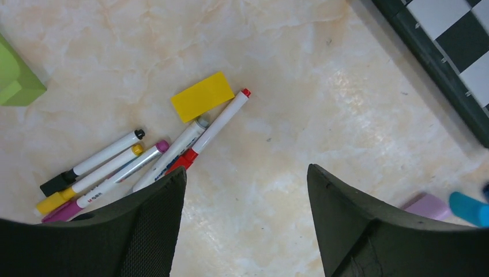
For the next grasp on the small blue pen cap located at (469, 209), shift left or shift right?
Right.

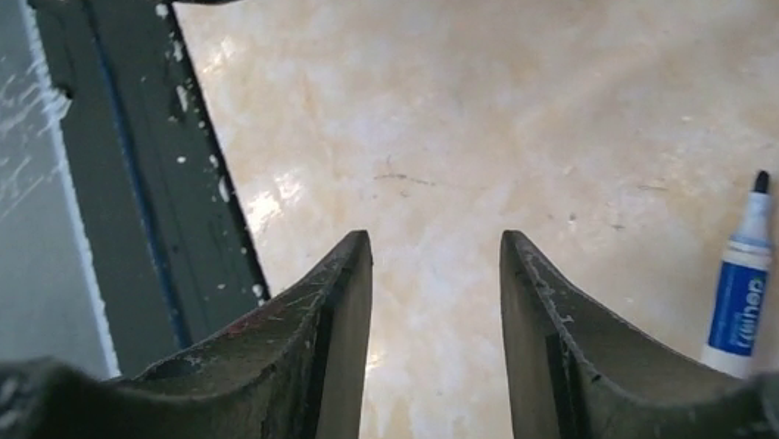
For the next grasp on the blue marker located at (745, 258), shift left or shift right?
Right.

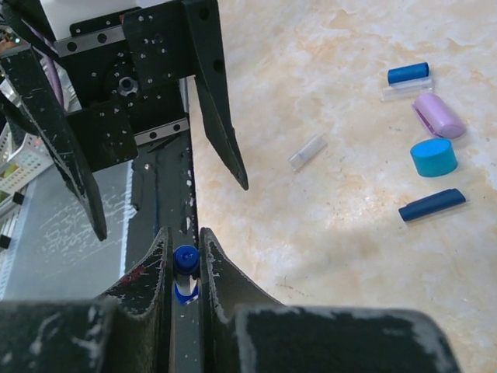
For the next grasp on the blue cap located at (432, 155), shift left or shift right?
Right.

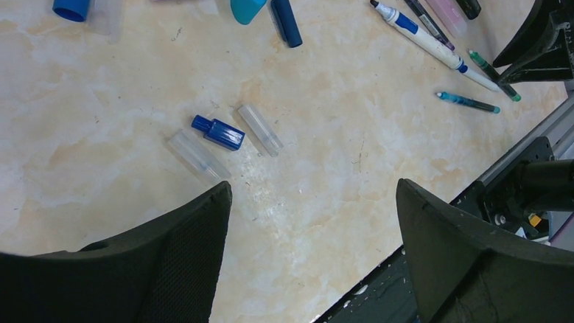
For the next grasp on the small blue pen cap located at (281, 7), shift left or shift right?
Left.

